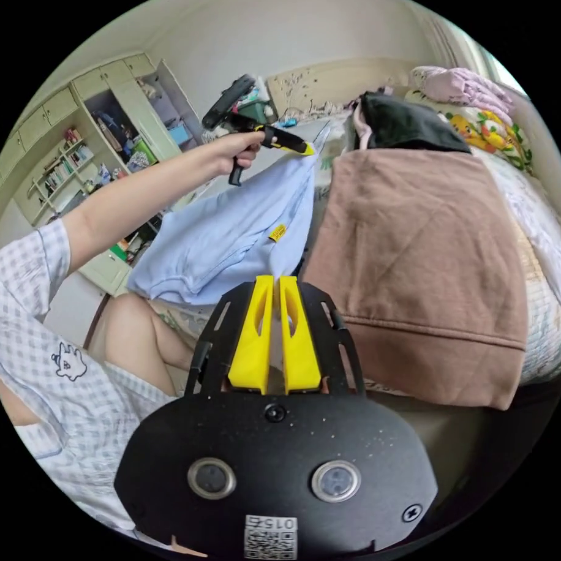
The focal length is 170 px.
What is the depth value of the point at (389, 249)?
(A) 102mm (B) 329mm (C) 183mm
(C) 183mm

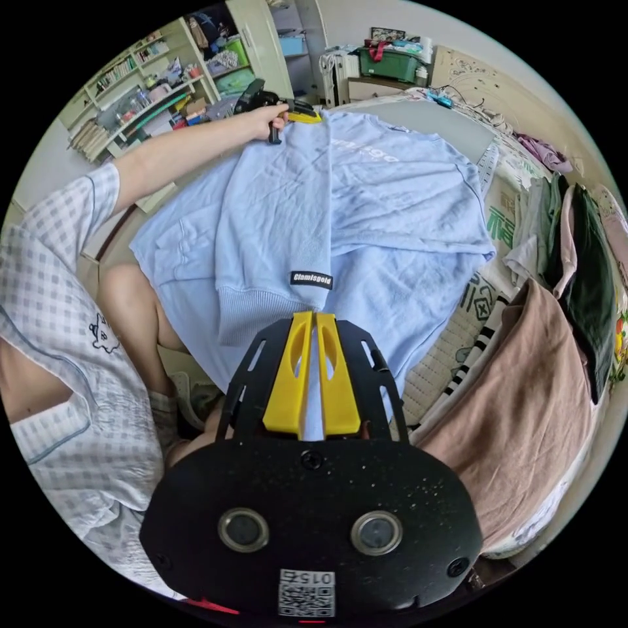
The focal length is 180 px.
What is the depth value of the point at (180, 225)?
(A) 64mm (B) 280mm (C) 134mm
(B) 280mm

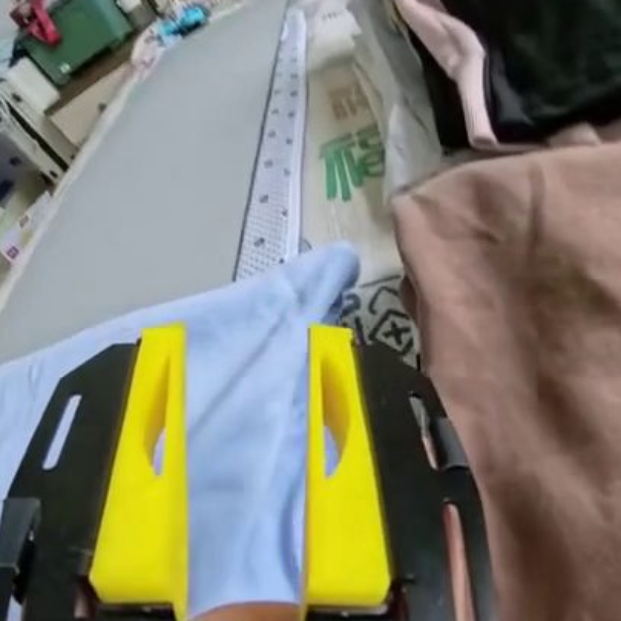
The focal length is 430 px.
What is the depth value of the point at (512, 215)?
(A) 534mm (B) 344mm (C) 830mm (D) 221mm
(D) 221mm

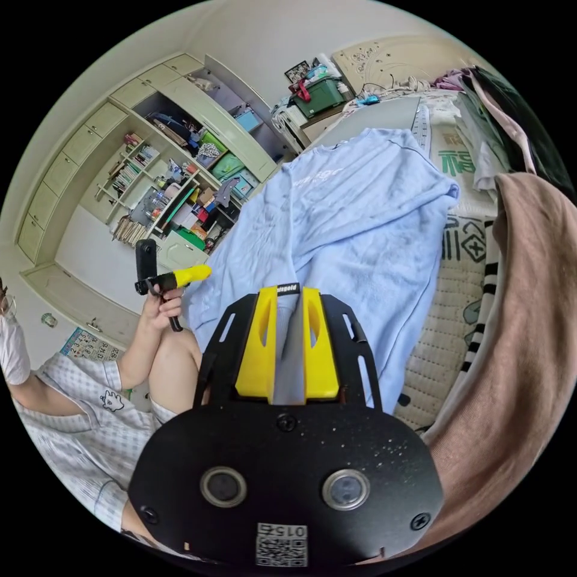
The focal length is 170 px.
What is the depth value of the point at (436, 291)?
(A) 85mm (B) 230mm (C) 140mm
(C) 140mm

